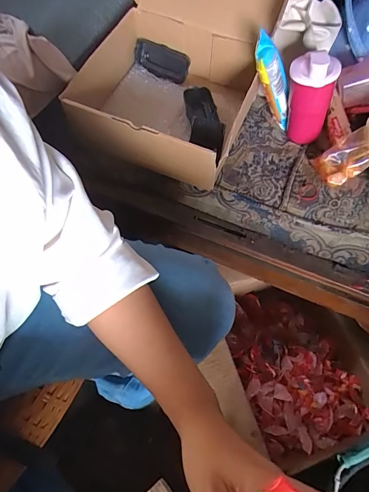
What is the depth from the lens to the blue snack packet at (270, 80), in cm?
58.8
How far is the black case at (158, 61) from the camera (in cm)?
67.0
